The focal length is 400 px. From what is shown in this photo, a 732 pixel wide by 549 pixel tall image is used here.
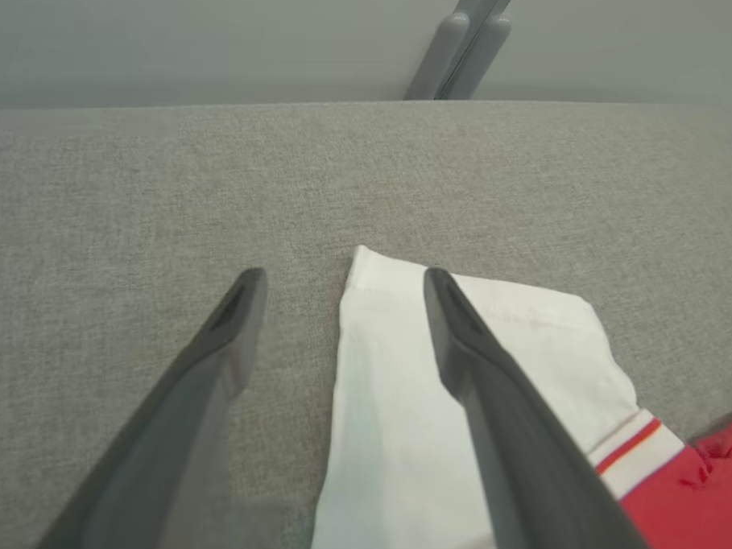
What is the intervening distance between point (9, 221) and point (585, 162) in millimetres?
301

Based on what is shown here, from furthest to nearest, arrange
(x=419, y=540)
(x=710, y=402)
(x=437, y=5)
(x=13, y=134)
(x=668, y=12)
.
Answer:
(x=668, y=12)
(x=437, y=5)
(x=710, y=402)
(x=13, y=134)
(x=419, y=540)

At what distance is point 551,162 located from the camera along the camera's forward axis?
241mm

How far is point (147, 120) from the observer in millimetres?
179

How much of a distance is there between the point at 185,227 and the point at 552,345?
0.16m

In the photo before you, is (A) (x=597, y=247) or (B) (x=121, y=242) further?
(A) (x=597, y=247)

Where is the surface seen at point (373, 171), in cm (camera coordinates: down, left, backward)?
(-5.3, -0.4, -19.8)

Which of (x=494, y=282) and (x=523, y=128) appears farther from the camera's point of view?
(x=523, y=128)

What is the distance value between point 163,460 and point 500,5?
23.91 inches

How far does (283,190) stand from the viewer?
7.00 inches

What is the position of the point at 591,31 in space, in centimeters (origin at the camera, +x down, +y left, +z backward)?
(-34.8, -32.3, -56.0)

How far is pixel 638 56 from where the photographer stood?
623mm

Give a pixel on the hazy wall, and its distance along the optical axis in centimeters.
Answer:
(139, 37), 38.4 centimeters

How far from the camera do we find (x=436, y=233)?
189 mm

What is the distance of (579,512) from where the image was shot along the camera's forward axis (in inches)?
2.15

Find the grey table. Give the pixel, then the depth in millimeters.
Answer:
(58, 182), 150 millimeters

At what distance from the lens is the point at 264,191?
0.573 ft

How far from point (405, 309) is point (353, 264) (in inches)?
1.12

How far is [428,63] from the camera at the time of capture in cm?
53.9
